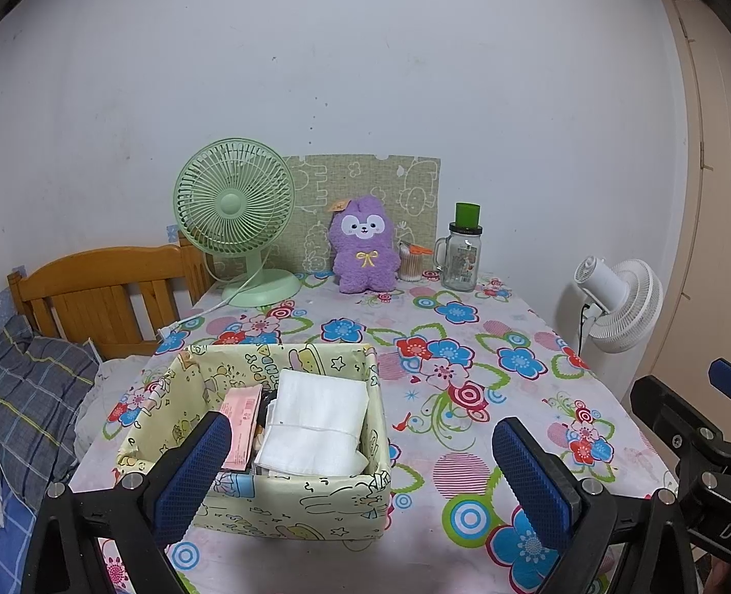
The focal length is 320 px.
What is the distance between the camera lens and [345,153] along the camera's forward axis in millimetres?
688

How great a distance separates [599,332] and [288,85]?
3.384 ft

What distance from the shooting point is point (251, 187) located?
1.603 ft

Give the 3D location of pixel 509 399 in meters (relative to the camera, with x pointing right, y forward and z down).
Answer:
(0.189, 0.364, 0.129)

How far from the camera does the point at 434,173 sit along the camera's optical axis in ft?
2.364

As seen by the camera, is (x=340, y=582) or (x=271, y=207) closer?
(x=340, y=582)

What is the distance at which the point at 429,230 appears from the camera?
0.778 m

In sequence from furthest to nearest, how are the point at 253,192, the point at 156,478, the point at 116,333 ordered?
the point at 116,333, the point at 253,192, the point at 156,478

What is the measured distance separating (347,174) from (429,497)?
672 mm

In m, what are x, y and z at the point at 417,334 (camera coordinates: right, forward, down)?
(0.086, 0.514, 0.062)

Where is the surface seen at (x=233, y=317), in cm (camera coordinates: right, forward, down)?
(-25.4, 56.8, 3.7)

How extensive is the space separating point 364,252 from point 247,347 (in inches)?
15.81

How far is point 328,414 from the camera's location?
0.729 feet

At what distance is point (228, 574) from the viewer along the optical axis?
0.159 m

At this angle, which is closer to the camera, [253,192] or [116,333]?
[253,192]

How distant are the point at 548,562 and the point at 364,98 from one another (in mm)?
850

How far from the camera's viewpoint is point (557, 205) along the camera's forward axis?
2.504 ft

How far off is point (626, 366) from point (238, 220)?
1581 millimetres

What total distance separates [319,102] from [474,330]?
60.0 cm

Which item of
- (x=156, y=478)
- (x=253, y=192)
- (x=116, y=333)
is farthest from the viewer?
(x=116, y=333)

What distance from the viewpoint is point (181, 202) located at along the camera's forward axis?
0.478 m

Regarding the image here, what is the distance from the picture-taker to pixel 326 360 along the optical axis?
0.994ft

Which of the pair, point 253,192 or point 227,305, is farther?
point 227,305
